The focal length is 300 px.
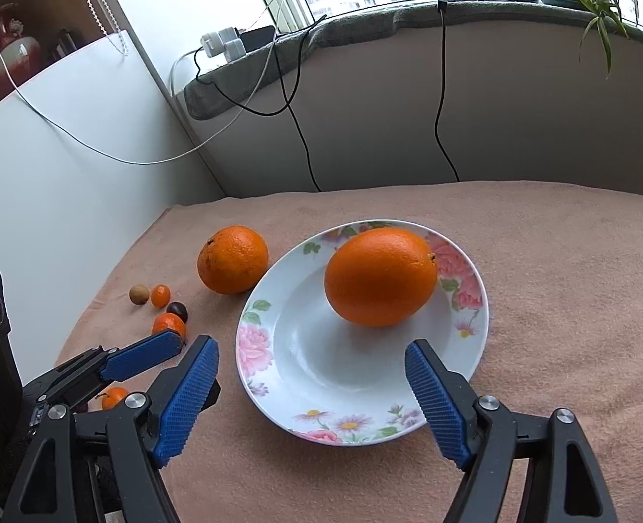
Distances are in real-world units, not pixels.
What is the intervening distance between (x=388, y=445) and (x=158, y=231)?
1.618ft

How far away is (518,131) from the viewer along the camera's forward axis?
32.2 centimetres

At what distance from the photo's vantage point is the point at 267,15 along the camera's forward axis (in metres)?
0.825

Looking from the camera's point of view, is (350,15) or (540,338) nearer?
(540,338)

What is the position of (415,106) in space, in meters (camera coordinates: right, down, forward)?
(0.135, -0.218, 0.362)

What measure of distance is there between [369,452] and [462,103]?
1.353 feet

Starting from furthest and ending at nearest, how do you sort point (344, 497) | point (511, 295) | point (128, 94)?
point (128, 94), point (511, 295), point (344, 497)

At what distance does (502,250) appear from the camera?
21.8 centimetres

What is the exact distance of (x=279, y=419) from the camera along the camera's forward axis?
160 millimetres

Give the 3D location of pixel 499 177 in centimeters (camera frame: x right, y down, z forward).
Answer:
(27.8, -13.0, 38.8)

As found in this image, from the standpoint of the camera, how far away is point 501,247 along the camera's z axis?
0.221m

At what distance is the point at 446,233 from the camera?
254 millimetres

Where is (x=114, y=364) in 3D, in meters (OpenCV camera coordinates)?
(-0.128, 0.064, 0.142)

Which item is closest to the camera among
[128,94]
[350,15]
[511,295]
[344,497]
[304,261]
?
[344,497]

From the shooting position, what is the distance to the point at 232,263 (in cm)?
26.1

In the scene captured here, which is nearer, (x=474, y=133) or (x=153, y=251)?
(x=474, y=133)

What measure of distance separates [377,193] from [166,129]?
46.5cm

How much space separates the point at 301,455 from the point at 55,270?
17.93 inches

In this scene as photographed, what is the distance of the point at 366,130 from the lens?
0.418 metres

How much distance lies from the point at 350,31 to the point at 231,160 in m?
0.362

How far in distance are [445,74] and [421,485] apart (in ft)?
1.404

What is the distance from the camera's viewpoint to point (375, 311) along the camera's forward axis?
18.0 centimetres
